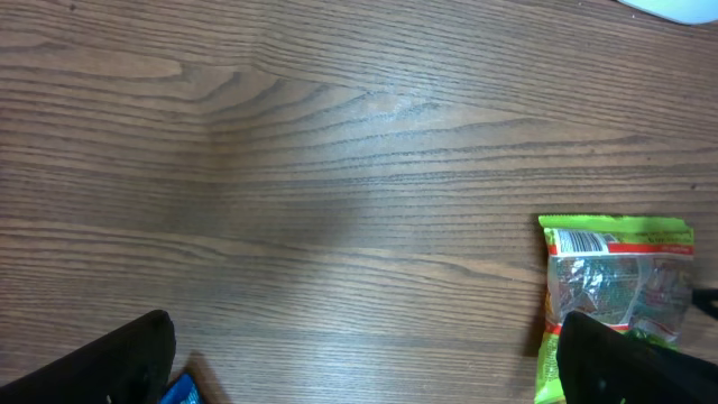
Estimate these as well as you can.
### Give the lateral move that would center the gripper on the barcode at (579, 241). Measure in centimetres.
18.2 cm right to line up with the barcode at (579, 241).

### How far forward must the end effector still travel before its fingertips draw even with the packet at (619, 256)? Measure in centimetres.
I'd say 18.6 cm.

### Tool tip moves 10 cm along its heading. Still short of the barcode at (579, 241) afterwards?
yes

